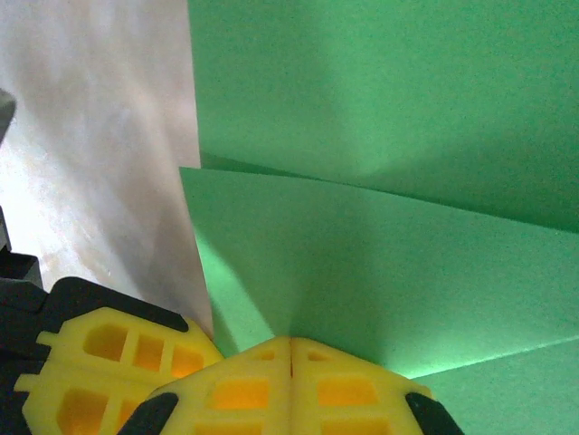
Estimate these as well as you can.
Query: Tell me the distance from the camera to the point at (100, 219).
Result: 5.7 inches
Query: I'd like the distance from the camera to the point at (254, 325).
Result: 4.0 inches
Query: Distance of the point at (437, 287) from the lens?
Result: 2.6 inches
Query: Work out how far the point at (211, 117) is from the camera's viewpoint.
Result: 3.6 inches
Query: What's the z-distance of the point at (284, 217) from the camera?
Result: 3.3 inches
